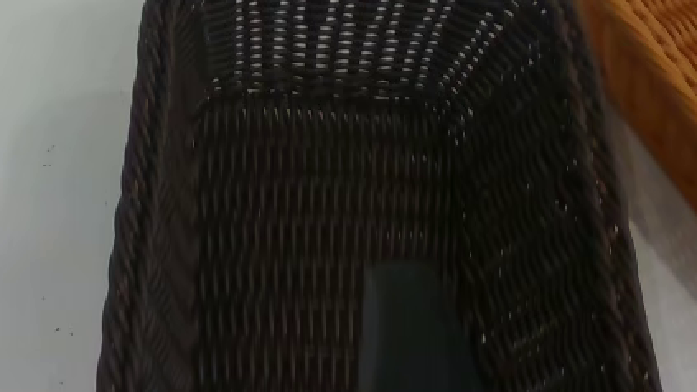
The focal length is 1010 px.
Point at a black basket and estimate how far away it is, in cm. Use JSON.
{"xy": [297, 198], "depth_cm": 50.6}
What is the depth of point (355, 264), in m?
0.49
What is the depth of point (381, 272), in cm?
48.6
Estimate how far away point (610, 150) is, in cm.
42.7
